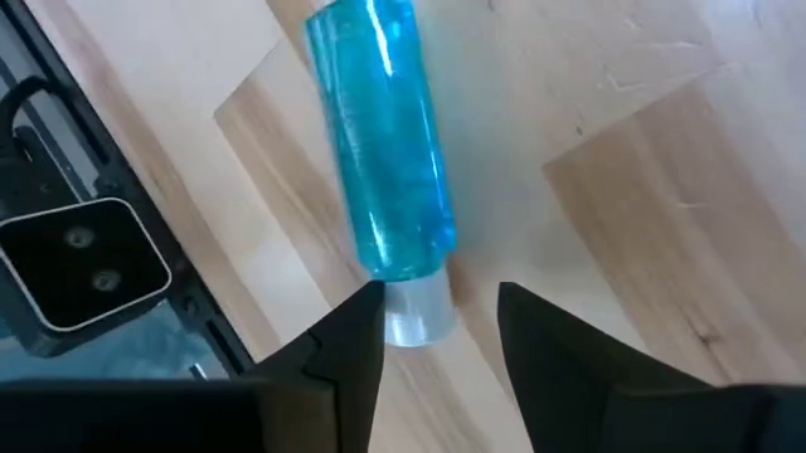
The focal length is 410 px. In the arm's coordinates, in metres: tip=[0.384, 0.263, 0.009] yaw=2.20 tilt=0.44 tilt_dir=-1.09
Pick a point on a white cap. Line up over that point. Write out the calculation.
White cap: pixel (421, 312)
Where the gripper would land: (447, 291)
Error right in the image ≈ -0.006 m
Error up in the image ≈ -0.004 m
Image right, in the arm's axes = (cos(yaw), sin(yaw)) = (cos(2.20), sin(2.20)) = (-0.589, 0.808)
Image up, in the arm's axes = (-sin(yaw), cos(yaw)) = (-0.808, -0.589)
Move = error right × image right + error up × image up = -0.006 × (-0.589, 0.808) + (-0.004) × (-0.808, -0.589) = (0.007, -0.002) m
Goal = tip + move = (0.384, 0.263) + (0.007, -0.002) = (0.391, 0.261) m
Length of the move = √(0.007² + (-0.002)²) = 0.007 m
Lined up before the move (within 0.02 m)? 0.007 < 0.02, so yes
